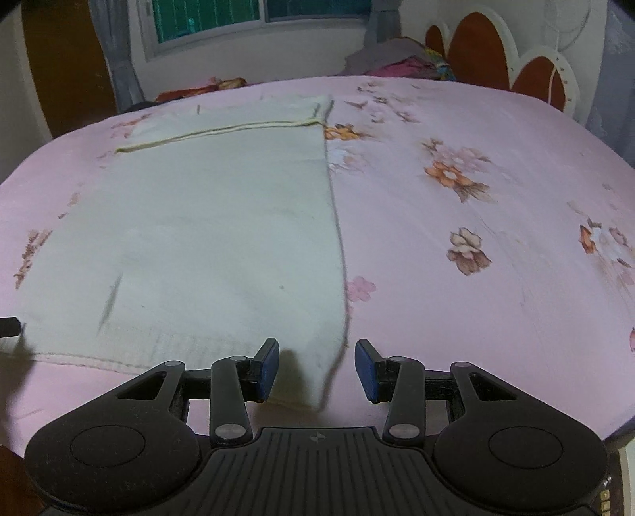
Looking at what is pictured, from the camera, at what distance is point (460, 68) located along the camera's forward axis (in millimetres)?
1168

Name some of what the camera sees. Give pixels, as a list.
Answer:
- window (237, 15)

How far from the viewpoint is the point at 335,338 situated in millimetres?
174

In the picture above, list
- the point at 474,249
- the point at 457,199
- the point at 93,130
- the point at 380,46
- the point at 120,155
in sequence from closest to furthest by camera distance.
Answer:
1. the point at 474,249
2. the point at 457,199
3. the point at 120,155
4. the point at 93,130
5. the point at 380,46

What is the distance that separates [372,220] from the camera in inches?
9.77

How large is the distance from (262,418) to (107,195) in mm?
349

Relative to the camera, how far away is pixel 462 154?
33.2 cm

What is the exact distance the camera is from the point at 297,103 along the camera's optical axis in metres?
0.486

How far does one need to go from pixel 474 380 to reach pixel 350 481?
56 mm

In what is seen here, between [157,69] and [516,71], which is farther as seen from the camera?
[157,69]

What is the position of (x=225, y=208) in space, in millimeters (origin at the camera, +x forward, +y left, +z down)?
(271, 81, -56)

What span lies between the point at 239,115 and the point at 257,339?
0.440m

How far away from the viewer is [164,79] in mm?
1646

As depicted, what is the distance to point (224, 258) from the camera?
225mm

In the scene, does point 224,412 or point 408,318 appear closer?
point 224,412

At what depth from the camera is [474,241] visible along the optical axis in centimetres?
22.4

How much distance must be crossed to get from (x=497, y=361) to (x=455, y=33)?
5.852ft

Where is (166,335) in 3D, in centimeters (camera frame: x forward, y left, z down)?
(17.8, 9.6, 4.6)
